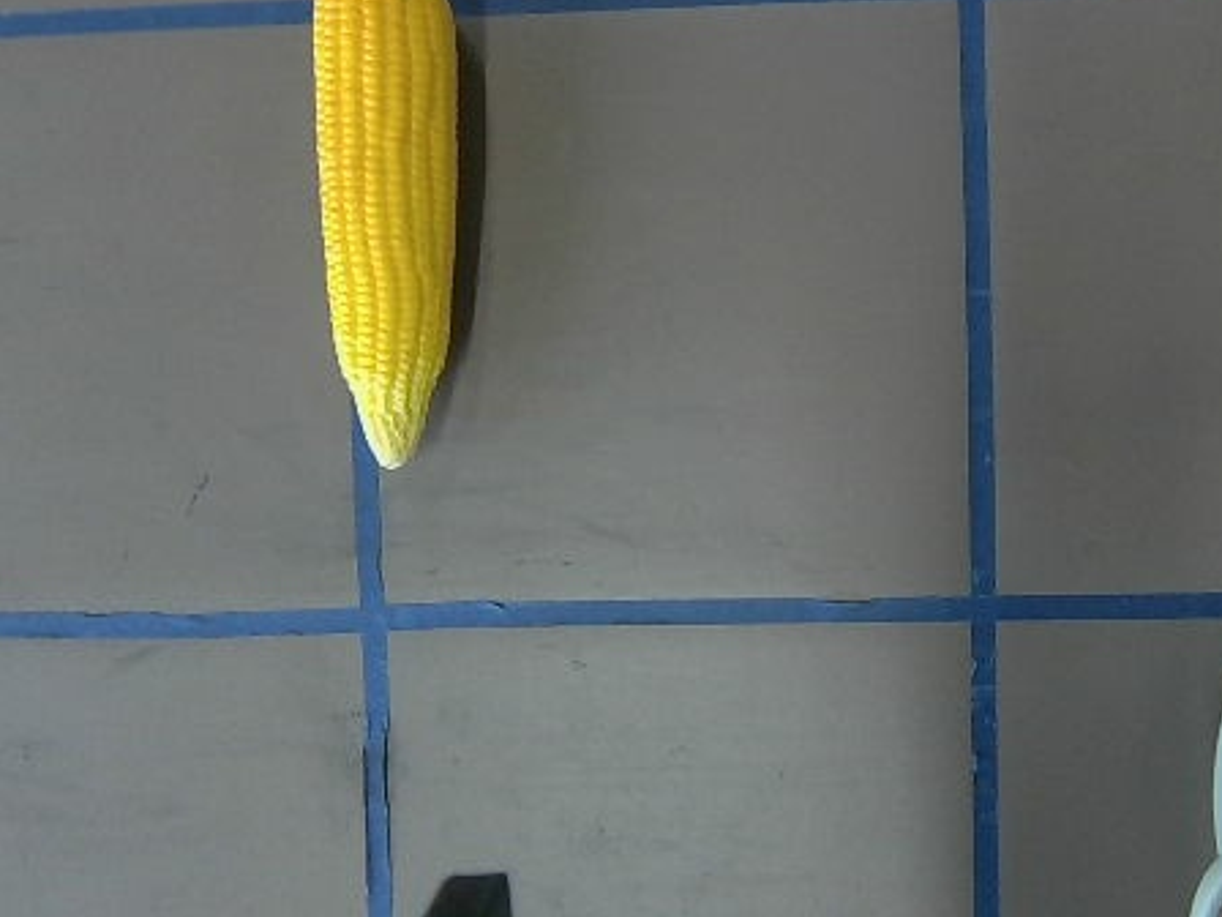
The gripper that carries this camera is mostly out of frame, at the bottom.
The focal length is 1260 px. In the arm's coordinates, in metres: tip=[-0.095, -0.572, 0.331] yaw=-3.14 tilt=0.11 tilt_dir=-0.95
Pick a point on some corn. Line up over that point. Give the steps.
Corn: pixel (388, 195)
Where the gripper would land: (875, 574)
Error right in the image ≈ -0.172 m
Error up in the image ≈ 0.142 m
Image right, in the arm's axes = (cos(yaw), sin(yaw)) = (cos(-3.14), sin(-3.14)) = (-1.000, -0.002)
Image up, in the arm's axes = (-sin(yaw), cos(yaw)) = (0.002, -1.000)
Move = error right * image right + error up * image up = -0.172 * (-1.000, -0.002) + 0.142 * (0.002, -1.000) = (0.172, -0.142) m
Target = tip + move = (-0.095, -0.572) + (0.172, -0.142) = (0.077, -0.714) m
Distance to move = sqrt(0.172^2 + (-0.142)^2) = 0.223 m
Lined up to begin with (within 0.02 m)? 0.223 >= 0.02, so no
